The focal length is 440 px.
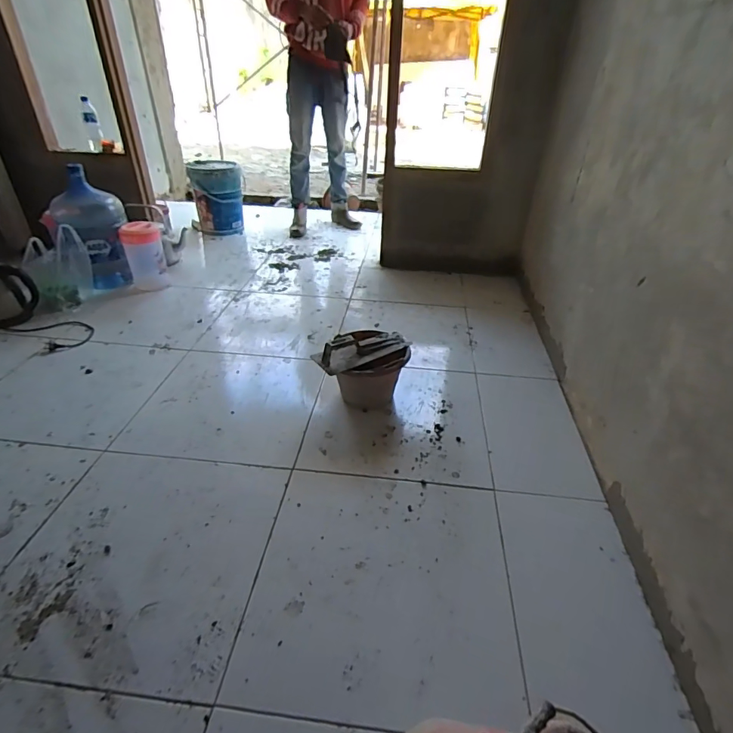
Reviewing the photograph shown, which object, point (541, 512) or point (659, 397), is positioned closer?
point (659, 397)

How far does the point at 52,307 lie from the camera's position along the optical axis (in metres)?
1.689

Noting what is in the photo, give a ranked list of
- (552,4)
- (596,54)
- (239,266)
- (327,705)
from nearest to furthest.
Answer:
(327,705)
(596,54)
(552,4)
(239,266)

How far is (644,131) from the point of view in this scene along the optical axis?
1033 mm

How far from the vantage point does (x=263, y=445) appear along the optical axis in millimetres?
1158

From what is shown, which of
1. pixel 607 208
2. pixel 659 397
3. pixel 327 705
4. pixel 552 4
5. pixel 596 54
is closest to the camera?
pixel 327 705

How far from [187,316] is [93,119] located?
1259 mm

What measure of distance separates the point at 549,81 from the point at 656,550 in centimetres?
171.2

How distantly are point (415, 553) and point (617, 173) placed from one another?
1.072m

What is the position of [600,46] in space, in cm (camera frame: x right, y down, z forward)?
(70.6, -96.6, 132.6)

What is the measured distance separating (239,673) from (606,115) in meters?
1.607

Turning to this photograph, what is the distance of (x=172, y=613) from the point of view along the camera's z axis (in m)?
0.801

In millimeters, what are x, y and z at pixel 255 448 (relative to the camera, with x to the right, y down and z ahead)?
(-291, 215, 1150)

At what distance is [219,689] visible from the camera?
0.711 meters

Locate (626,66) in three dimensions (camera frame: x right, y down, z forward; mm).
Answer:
(685, -791, 1157)

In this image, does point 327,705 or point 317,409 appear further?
point 317,409

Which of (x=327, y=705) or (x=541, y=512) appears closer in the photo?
(x=327, y=705)

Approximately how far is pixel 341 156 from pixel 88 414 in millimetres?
1991

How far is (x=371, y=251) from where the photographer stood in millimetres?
2420

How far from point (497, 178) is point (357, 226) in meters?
0.986

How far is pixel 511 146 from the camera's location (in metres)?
1.894

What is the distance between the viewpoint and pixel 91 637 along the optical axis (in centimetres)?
76.5

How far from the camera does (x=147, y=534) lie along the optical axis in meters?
0.922
